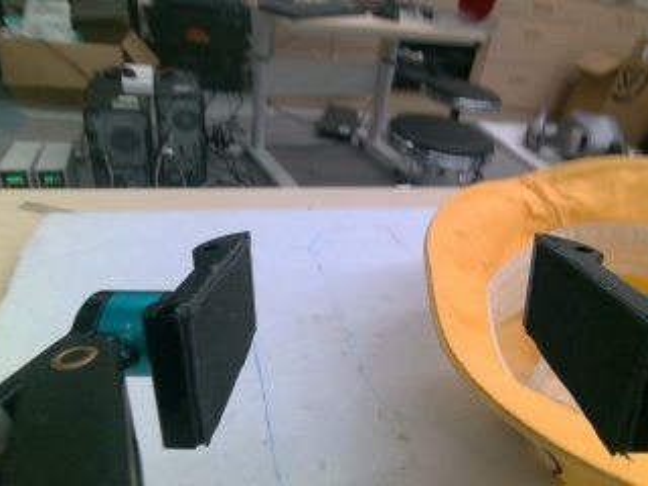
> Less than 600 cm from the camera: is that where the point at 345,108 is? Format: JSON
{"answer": true}
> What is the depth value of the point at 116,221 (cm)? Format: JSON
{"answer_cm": 32.4}
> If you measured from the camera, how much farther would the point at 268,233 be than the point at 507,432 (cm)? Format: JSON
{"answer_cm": 12.0}
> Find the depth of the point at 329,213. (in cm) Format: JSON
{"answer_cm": 36.9}
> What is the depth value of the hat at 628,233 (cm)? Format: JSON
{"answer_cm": 23.4}
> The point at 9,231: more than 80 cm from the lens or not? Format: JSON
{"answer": false}
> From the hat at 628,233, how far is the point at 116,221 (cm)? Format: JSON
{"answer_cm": 33.1}
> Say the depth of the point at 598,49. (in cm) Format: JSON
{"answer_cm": 275.0}
